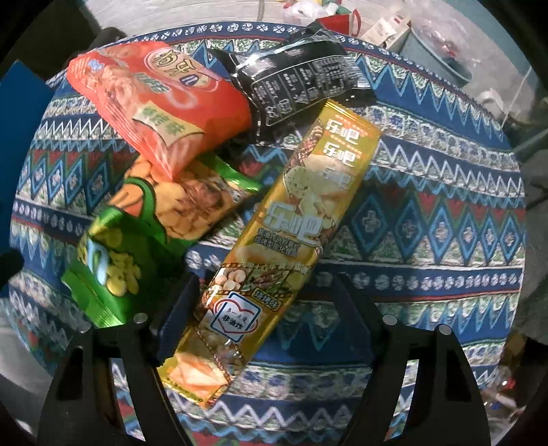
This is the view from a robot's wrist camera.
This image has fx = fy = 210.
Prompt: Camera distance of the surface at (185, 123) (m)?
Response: Approx. 0.089 meters

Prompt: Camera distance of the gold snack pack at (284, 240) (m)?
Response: Approx. 0.098 meters

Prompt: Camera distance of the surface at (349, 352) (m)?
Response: Approx. 0.118 meters

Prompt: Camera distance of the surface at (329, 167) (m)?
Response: Approx. 0.105 meters

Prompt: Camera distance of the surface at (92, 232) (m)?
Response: Approx. 0.074 meters

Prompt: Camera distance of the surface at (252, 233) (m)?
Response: Approx. 0.098 meters

